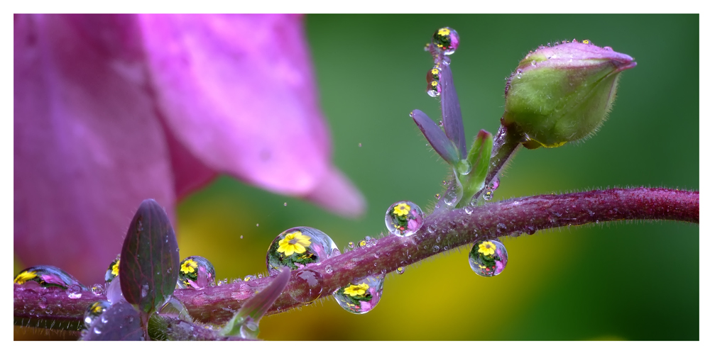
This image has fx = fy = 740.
From the tiny water bead near (299,249) to the curved plant stem near (396,252) it is 0.7 centimetres.
The camera depth at the tiny water bead near (299,249) is 4.9 centimetres.
The real width of the curved plant stem near (396,252) is roughly 0.2 centimetres.
